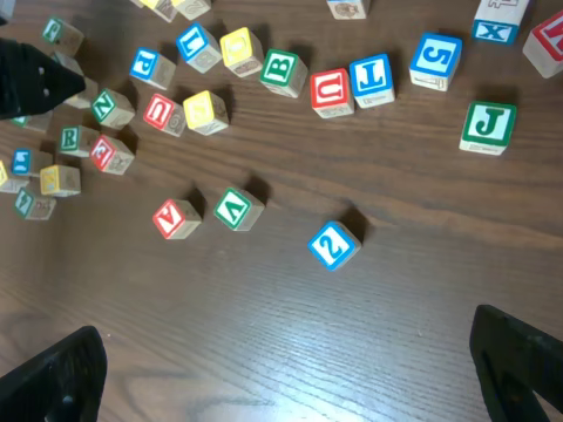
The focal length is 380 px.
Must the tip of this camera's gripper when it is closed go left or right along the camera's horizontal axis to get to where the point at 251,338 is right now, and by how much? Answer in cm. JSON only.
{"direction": "left", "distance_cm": 2.7}

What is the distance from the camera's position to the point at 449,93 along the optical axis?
1.010 feet

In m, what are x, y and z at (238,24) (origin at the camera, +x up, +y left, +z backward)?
(0.191, 0.044, -0.386)

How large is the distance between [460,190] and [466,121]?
0.056 m

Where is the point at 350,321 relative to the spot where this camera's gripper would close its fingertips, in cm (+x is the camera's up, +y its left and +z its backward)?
(-6.0, -6.0, -23.2)

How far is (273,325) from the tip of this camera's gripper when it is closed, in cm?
26.7

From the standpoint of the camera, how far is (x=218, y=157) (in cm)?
38.5

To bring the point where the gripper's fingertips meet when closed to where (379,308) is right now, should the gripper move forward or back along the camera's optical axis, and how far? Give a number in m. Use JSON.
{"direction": "forward", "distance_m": 0.224}

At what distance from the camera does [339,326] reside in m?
0.330

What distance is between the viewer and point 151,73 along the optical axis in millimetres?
386

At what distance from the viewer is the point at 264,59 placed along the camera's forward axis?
374mm

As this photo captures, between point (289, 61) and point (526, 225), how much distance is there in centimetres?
22.9

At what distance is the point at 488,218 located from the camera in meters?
0.293

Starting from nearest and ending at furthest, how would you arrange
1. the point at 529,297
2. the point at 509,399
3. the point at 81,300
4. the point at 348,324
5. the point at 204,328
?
1. the point at 509,399
2. the point at 529,297
3. the point at 348,324
4. the point at 204,328
5. the point at 81,300

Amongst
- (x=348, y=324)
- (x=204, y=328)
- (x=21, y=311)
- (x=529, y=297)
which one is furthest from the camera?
(x=21, y=311)

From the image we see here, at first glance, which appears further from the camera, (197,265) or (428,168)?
(197,265)

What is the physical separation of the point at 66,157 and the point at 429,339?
45.3 cm

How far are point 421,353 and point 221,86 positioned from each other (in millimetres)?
310

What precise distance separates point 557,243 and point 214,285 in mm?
290

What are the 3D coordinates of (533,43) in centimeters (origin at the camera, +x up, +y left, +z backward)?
(11.8, -17.8, -26.9)

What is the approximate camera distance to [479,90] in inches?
11.82

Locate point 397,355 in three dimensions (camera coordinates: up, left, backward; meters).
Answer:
(-0.118, -0.094, -0.311)

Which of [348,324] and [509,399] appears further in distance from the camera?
[348,324]

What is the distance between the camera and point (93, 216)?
1.460 feet

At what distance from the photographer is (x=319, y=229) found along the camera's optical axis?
13.45 inches

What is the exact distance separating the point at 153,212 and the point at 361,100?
0.247 meters
